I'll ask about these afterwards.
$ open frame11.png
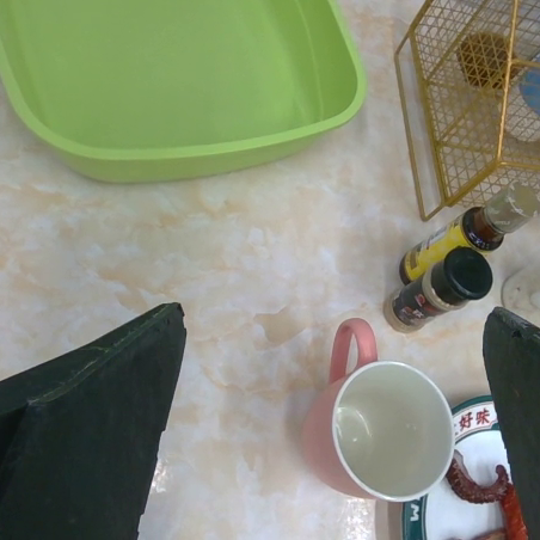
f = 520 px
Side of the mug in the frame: right.
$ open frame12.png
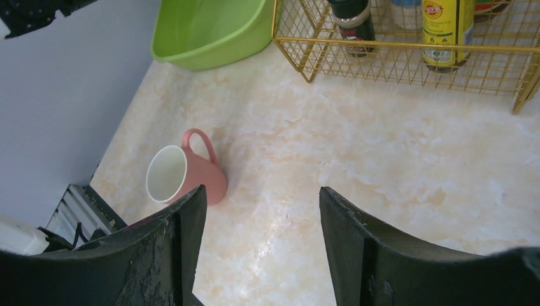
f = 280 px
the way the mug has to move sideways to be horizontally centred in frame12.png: right.
